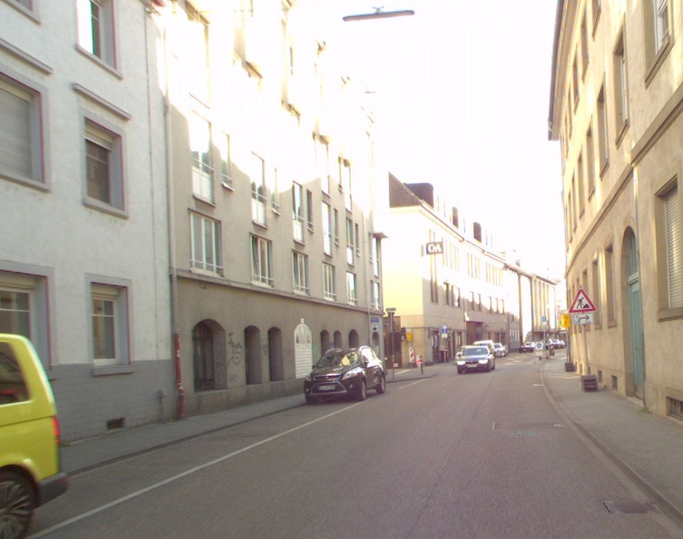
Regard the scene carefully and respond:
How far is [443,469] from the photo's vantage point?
23.6ft

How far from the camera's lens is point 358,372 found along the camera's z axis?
18.9 meters

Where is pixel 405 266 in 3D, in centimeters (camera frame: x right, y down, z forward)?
(523, -15, 4784)

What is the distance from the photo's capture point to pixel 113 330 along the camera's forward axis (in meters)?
13.9

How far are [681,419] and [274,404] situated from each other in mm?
12483

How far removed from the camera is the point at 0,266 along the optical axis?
10.9m

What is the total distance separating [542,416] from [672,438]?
4387 mm

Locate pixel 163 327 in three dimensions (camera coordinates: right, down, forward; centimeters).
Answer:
(-387, 139, 1514)

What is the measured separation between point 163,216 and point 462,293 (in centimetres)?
4751

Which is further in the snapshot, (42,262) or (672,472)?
(42,262)

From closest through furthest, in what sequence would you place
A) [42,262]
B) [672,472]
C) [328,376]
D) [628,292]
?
[672,472] → [42,262] → [628,292] → [328,376]

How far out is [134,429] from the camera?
13637 mm

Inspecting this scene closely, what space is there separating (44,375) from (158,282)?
869 centimetres

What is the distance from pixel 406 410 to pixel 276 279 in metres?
8.41

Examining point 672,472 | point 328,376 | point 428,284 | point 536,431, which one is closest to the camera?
point 672,472

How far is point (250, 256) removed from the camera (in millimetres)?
19975

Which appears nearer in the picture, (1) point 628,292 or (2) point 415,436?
(2) point 415,436

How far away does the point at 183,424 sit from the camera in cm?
1446

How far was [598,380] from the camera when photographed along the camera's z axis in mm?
18390

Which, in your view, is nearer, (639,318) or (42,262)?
(42,262)

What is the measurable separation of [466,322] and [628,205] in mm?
49456

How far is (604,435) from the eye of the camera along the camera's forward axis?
8.43 meters

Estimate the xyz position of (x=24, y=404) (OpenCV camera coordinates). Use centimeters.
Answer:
(-276, 124, 617)
